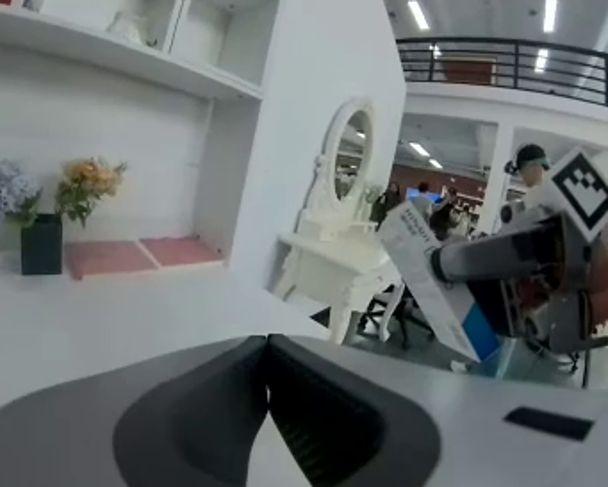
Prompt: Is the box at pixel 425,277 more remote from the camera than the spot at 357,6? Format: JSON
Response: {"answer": false}

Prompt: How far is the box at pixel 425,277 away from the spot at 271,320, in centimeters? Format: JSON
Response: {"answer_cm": 45.2}

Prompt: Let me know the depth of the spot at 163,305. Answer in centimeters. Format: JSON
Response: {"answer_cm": 51.4}

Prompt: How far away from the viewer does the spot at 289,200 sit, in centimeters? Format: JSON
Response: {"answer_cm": 131.8}

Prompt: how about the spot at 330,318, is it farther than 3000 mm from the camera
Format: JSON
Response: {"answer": false}

